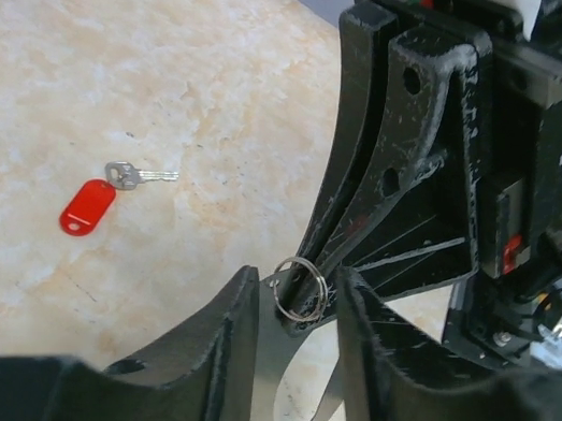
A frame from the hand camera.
Operator: Where in the image do you see the red tag, and how far from the camera (in millimeters)?
Robot: <88, 206>, 314 millimeters
